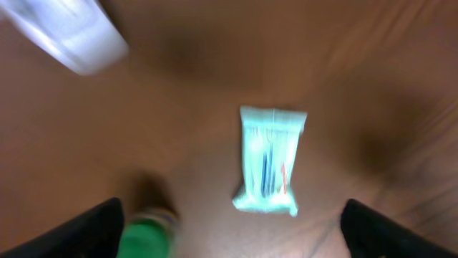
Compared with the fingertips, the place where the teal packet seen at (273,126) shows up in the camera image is higher.
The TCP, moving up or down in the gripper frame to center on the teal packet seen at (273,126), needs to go 6 centimetres down.
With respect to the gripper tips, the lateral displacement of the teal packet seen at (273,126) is 6 centimetres right.
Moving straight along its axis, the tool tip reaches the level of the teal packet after 20 centimetres.
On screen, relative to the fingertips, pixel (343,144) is higher.
